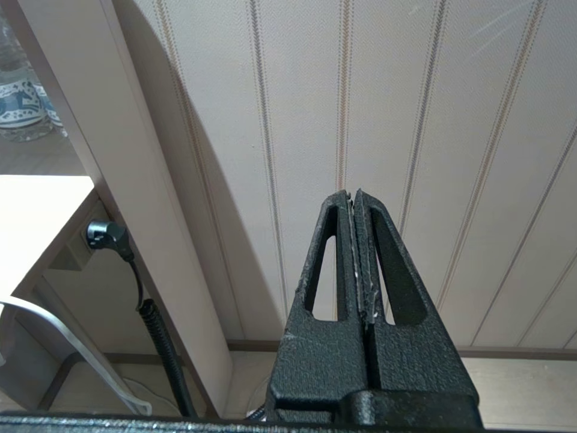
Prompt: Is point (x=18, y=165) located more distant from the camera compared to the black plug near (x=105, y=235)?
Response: yes

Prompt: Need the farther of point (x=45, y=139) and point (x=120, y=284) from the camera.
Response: point (x=120, y=284)

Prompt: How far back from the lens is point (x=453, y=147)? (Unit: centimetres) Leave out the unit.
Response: 52.3

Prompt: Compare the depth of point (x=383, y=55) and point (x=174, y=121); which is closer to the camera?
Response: point (x=383, y=55)

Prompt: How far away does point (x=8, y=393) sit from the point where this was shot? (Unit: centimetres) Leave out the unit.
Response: 95.3

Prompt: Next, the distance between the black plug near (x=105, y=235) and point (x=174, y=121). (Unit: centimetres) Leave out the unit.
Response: 19.8

